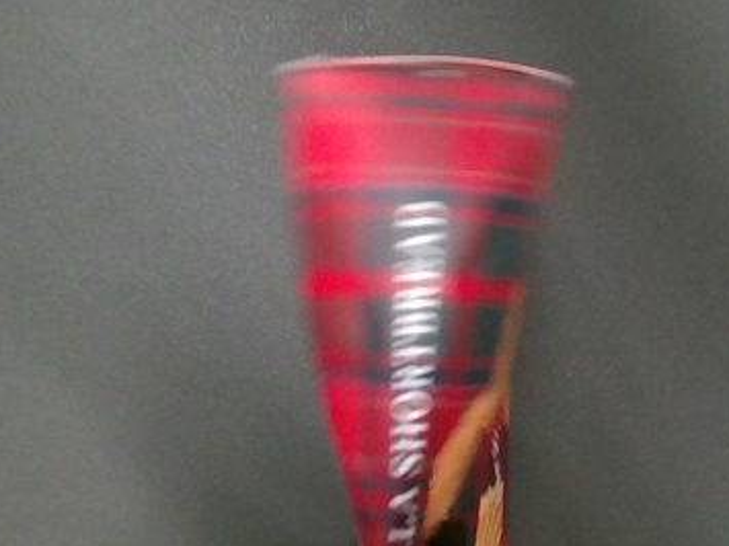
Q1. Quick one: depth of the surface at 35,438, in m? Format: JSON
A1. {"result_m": 0.238}

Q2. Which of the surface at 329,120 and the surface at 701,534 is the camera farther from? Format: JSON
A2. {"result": "surface at 701,534"}

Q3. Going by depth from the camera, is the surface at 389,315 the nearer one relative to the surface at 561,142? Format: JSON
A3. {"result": true}

